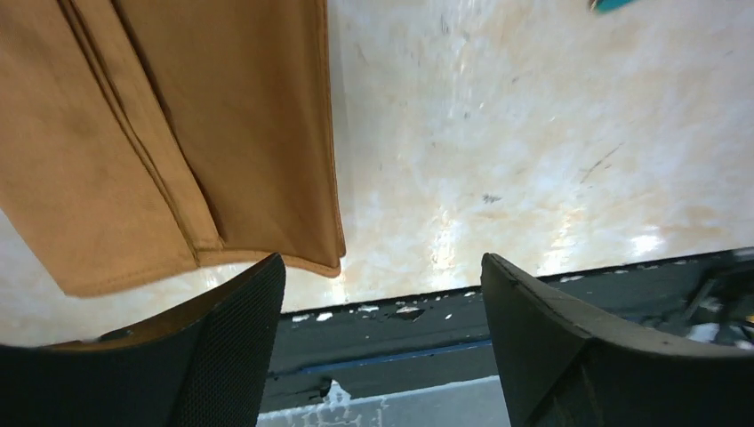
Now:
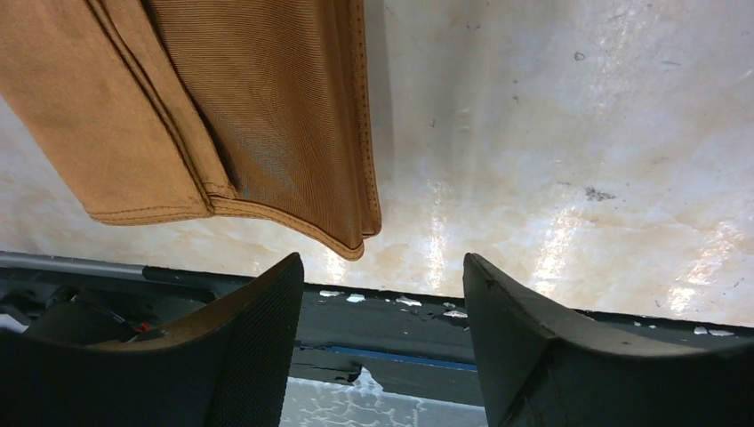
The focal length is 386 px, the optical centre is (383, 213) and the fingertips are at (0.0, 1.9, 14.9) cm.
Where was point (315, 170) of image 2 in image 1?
[300, 213]
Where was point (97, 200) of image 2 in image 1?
[80, 275]
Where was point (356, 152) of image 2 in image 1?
[333, 196]
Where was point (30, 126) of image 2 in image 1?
[16, 219]
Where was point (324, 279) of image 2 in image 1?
[296, 306]
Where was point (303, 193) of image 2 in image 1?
[287, 232]
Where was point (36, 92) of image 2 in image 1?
[30, 184]
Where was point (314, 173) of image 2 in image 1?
[298, 213]
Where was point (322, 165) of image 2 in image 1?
[308, 208]
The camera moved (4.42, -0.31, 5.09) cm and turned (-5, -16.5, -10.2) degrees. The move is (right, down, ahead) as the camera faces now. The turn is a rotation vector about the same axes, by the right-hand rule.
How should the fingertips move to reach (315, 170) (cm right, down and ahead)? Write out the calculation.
In image 1: (300, 213)
Lens distortion: small
Corrected for the turn = (300, 213) rotated by (5, 16.5, 10.2) degrees = (416, 175)
Shift in x = 416 - 315 = 101 px
Pixels from centre = 416 - 383 = 33 px
Depth = (focal length * move right - pixels from centre * move ahead) / shift = (386 * 4.42 - 33 * 5.09) / 101 = (1706.12 - 167.97) / 101 = 1538.15 / 101 = 15.2 cm
Right of the camera = (x - centre x) * depth / focal length = (315 - 383) * 15.2 / 386 = -2.7 cm
Down from the camera = (y - centre y) * depth / focal length = (170 - 213) * 15.2 / 386 = -1.7 cm
Offset = (right, down, depth) - fingertips = (-2.7, -1.7, 15.2) - (0.0, 1.9, 14.9) = (-2.7, -3.6, 0.3) cm
Is that point where the fingertips would close? no
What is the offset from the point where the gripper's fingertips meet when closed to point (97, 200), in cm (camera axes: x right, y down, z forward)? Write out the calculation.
In image 1: (80, 275)
Lens distortion: small
Corrected for the turn = (80, 275) rotated by (5, 16.5, 10.2) degrees = (228, 197)
Shift in x = 228 - 97 = 131 px
Pixels from centre = 228 - 383 = -155 px
Depth = (focal length * move right - pixels from centre * move ahead) / shift = (386 * 4.42 - (-155) * 5.09) / 131 = (1706.12 - (-788.95)) / 131 = 2495.07 / 131 = 19.0 cm
Right of the camera ~ -14.3 cm
Down from the camera ~ -0.6 cm
Offset = (right, down, depth) - fingertips = (-14.3, -0.6, 19.0) - (0.0, 1.9, 14.9) = (-14.3, -2.5, 4.1) cm
Is that point where the fingertips would close? no
